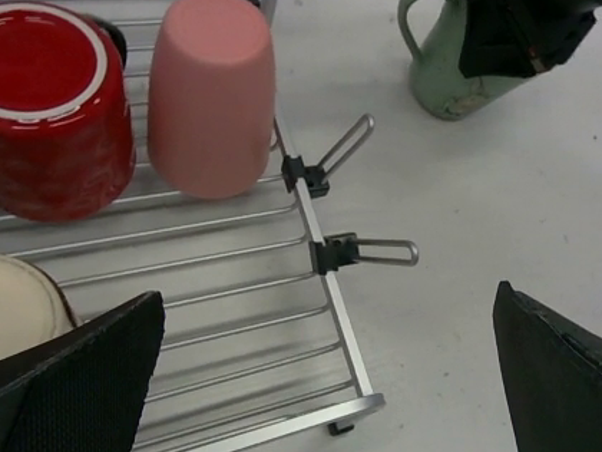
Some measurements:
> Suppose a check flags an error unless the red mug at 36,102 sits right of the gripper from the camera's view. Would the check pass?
No.
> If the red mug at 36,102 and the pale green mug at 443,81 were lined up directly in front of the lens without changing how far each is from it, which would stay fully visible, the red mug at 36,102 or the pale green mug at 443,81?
The red mug.
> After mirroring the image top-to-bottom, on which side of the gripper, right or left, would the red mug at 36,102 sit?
Left.
